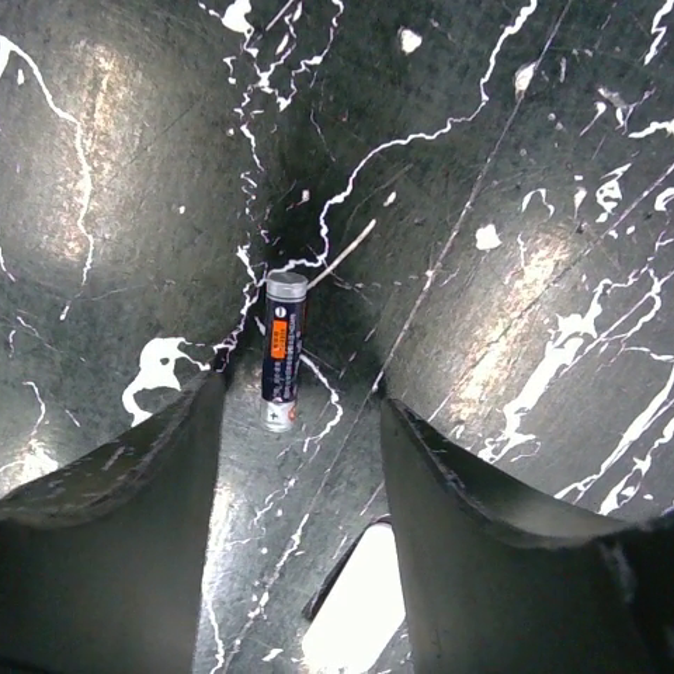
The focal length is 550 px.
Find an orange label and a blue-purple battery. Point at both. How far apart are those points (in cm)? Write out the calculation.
Orange label: at (281, 329), depth: about 13.6 cm
Blue-purple battery: at (288, 288), depth: about 13.2 cm
Difference in the image plane: about 1.0 cm
Depth difference = 13.6 - 13.2 = 0.4 cm
Straight-line distance = sqrt(difference in the image plane^2 + depth difference^2) = sqrt(1.0^2 + 0.4^2) = 1.1 cm
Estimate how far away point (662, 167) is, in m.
0.13
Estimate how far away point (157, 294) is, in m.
0.14
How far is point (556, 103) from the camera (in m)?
0.12
